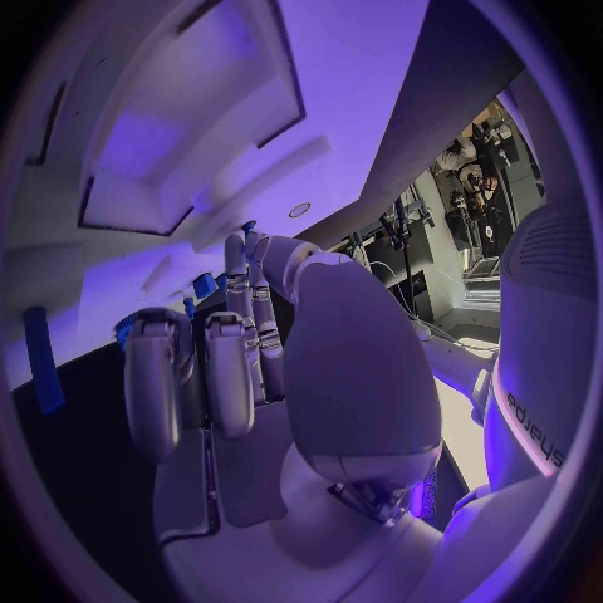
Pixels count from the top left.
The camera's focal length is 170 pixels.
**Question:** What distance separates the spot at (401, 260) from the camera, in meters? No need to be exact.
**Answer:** Around 1.29 meters.

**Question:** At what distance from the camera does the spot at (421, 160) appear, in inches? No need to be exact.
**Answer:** Maybe 7 inches.

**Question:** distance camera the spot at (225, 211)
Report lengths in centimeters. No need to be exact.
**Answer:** I'd say 10 centimeters.

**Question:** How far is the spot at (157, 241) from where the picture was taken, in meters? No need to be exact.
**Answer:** Estimated at 0.08 meters.

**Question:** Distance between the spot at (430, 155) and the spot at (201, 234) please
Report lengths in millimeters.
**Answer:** ~300 millimeters

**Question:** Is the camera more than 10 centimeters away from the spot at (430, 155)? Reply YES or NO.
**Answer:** YES

